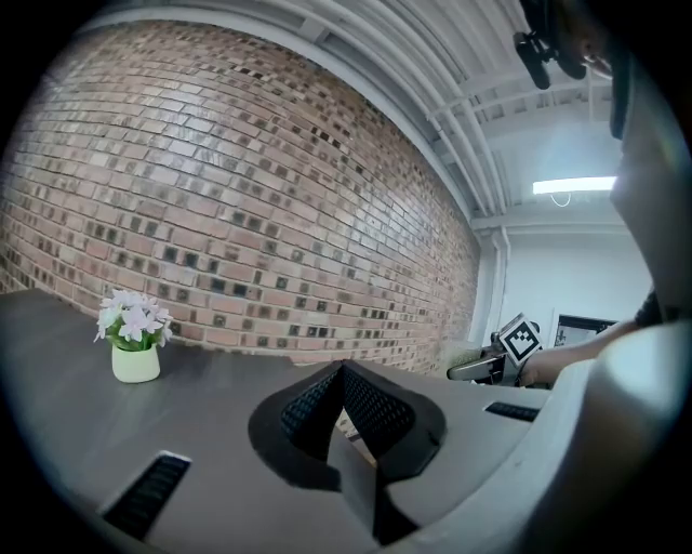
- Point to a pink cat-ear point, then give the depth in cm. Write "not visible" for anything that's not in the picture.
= not visible
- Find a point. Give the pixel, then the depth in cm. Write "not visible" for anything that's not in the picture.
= (343, 373), 10cm
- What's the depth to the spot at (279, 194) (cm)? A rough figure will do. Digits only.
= 58
